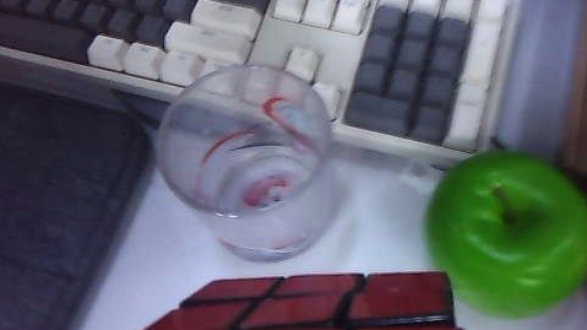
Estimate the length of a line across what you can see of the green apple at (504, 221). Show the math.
True size ≈ 7.6 cm
Edge pixels: (464, 162), (558, 301)
Size in pixels = √((558 - 464)² + (301 - 162)²) = 168 px
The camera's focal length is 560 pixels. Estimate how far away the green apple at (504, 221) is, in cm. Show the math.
Depth = focal length × true size / size in pixels = 560 × 7.6 / 168 = 25.3 cm
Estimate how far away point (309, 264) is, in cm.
31.6
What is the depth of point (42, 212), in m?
0.309
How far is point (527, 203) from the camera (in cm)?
25.8
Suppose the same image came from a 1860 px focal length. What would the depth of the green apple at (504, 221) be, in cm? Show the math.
Depth = focal length × true size / size in pixels = 1860 × 7.6 / 168 = 84.1 cm
